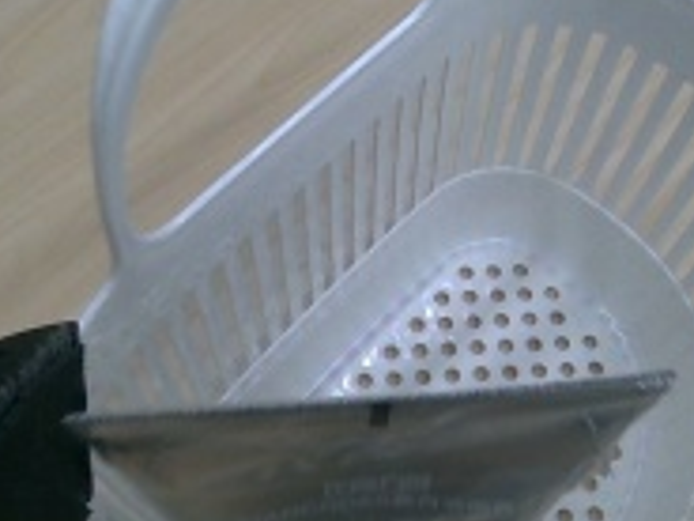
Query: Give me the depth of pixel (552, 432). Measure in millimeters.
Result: 87mm.
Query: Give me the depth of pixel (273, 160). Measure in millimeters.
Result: 158mm.
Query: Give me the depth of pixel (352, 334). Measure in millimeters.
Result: 235mm.
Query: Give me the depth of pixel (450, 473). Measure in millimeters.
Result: 92mm.
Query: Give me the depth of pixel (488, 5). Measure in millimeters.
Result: 184mm.
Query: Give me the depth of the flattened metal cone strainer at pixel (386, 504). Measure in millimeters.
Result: 98mm.
